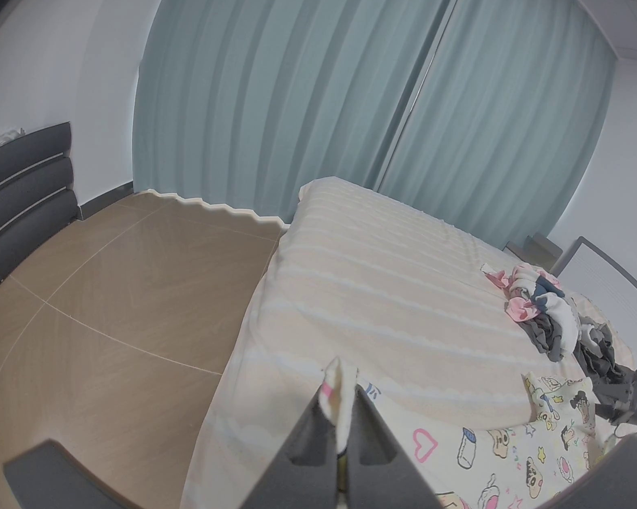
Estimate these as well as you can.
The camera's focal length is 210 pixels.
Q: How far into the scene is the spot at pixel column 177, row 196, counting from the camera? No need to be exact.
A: It's roughly 132 cm from the lens.
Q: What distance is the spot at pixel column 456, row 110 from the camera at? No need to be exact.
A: Looks like 92 cm.
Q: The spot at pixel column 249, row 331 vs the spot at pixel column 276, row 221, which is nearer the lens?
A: The spot at pixel column 249, row 331 is nearer the lens.
